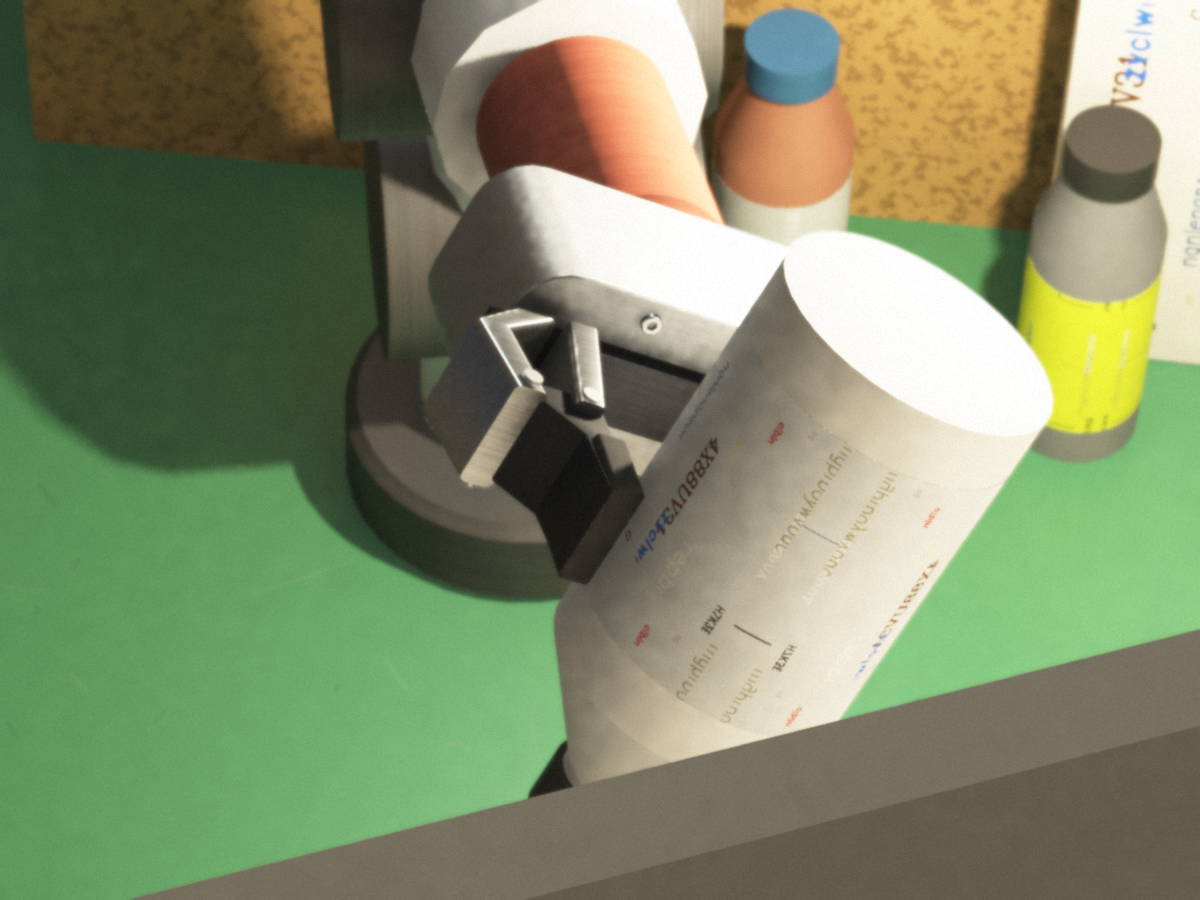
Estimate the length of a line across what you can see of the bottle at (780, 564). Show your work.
Physical size: about 6.4 cm
Edges: (642, 473), (894, 639)
Size in the image = sqrt((894 - 642)^2 + (639 - 473)^2) = 302 px
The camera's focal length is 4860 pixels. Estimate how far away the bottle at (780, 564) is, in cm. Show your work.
Depth = focal length * physical size / size in the image = 4860 * 6.4 / 302 = 103.0 cm
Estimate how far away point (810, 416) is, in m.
1.00
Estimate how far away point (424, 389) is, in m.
1.53
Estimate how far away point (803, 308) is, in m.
1.00
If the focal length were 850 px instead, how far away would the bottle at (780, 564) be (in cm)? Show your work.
Depth = focal length * physical size / size in the image = 850 * 6.4 / 302 = 18.0 cm
